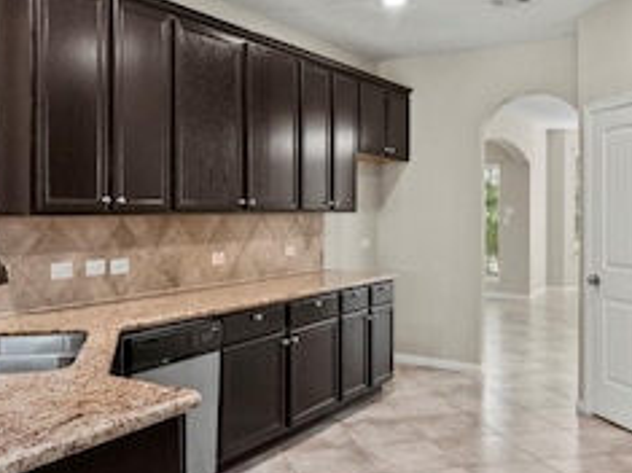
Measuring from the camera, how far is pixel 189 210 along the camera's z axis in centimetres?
389

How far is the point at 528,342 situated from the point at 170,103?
5165mm

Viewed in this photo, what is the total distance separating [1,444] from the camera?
136cm

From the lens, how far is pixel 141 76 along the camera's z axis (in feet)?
11.6

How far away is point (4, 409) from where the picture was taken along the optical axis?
1.61m

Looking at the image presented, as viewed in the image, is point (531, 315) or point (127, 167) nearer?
point (127, 167)

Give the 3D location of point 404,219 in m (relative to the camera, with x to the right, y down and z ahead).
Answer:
(0.79, -0.17, 6.37)

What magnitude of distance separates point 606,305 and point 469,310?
4.88 ft

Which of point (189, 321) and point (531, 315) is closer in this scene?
point (189, 321)

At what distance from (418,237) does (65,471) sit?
16.6ft

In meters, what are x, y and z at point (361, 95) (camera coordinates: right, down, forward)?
(0.36, -1.12, 5.53)

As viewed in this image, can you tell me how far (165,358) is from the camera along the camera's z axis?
10.7 ft

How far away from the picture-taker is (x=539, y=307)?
10.3 m

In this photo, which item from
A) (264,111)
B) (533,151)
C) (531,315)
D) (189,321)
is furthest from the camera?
(533,151)

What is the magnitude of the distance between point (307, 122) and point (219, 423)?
86.1 inches

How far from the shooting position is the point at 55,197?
3.10m

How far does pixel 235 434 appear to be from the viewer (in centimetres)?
379

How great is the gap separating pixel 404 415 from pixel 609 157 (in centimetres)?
218

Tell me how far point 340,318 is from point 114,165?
78.1 inches

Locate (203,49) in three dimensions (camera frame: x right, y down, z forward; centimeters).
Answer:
(-63, -106, 394)

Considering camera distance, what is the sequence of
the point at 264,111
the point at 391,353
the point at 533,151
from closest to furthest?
the point at 264,111 → the point at 391,353 → the point at 533,151

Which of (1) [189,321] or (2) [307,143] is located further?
(2) [307,143]

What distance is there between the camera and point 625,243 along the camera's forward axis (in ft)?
14.9
